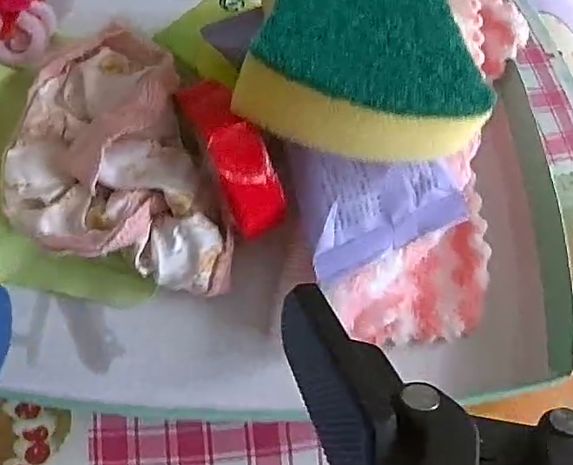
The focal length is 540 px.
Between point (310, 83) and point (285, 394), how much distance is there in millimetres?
107

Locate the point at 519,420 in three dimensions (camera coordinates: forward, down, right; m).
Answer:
(0.197, 0.078, 0.100)

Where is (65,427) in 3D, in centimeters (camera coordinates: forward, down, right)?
(16.8, 7.1, -7.3)

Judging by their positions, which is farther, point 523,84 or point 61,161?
point 523,84

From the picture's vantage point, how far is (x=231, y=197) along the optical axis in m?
0.16

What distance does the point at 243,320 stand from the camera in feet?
0.62

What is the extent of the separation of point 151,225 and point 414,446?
4.68 inches

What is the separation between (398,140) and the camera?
0.15 m

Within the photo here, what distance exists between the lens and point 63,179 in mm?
165

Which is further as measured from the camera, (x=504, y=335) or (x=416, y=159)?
(x=504, y=335)

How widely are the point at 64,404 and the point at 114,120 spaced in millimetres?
92

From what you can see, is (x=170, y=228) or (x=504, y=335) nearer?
(x=170, y=228)

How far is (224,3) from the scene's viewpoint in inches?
8.24

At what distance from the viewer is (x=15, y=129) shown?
0.16 meters

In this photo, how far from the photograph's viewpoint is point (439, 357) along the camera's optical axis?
19.6cm

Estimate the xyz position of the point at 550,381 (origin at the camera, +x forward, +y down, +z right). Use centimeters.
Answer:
(17.0, 5.5, 9.7)

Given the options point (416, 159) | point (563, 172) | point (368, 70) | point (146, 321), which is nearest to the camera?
point (368, 70)

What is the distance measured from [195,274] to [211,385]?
41 millimetres

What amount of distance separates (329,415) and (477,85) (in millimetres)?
102

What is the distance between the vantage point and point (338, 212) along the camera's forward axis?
16.9 cm

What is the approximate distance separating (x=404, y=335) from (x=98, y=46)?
0.15 metres

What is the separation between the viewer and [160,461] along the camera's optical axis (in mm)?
170

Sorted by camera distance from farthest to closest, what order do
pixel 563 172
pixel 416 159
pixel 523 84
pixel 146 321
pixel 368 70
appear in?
pixel 563 172, pixel 523 84, pixel 146 321, pixel 416 159, pixel 368 70
